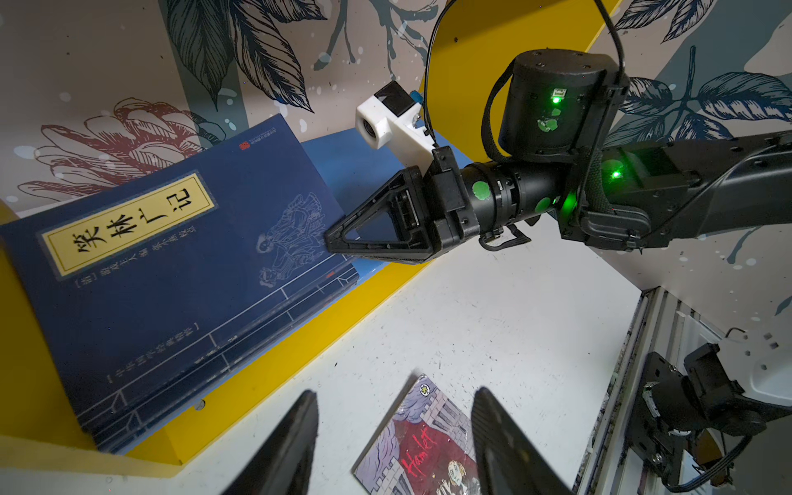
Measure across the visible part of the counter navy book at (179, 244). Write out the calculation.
Real span ≈ 14.7 cm
Edges: (150, 174), (233, 371)
Apparent span = √((233 − 150)² + (371 − 174)²) = 214 px
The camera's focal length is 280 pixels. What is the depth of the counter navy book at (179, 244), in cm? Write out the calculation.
Distance = focal length × real span ÷ apparent span = 280 × 14.7 ÷ 214 = 19.2 cm
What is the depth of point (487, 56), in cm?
38.6
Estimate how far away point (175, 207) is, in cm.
20.3
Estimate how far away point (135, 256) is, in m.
0.185
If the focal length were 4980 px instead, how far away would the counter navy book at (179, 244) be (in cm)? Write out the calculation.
Distance = focal length × real span ÷ apparent span = 4980 × 14.7 ÷ 214 = 342.1 cm
